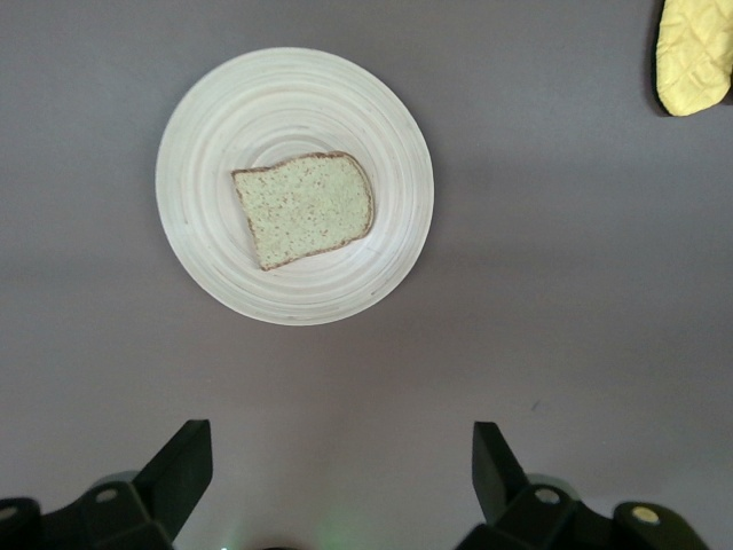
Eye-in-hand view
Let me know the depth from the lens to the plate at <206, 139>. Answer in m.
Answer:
Roughly 0.477 metres.
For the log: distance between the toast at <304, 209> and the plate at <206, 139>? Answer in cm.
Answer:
~12.7 centimetres
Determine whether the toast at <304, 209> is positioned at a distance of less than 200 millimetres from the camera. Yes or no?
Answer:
no
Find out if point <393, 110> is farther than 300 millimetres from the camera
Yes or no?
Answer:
yes
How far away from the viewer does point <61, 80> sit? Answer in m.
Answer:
Maybe 0.470 metres.
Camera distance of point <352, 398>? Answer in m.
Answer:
0.616 metres, roughly.
